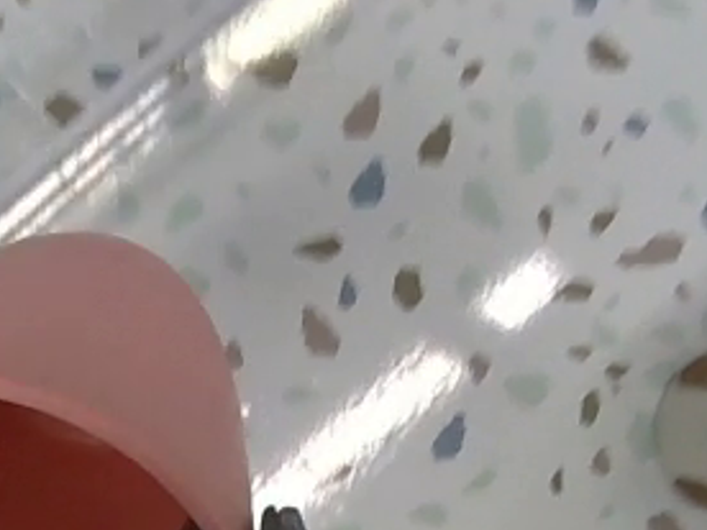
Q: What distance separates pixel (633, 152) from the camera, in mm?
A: About 418 millimetres.
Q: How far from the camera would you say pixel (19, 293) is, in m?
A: About 0.138 metres.
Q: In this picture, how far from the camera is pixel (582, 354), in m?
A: About 0.406 metres.
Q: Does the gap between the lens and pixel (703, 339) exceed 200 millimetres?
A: Yes.
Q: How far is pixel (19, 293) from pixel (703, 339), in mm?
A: About 344 millimetres.
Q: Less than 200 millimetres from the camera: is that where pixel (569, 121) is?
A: No.
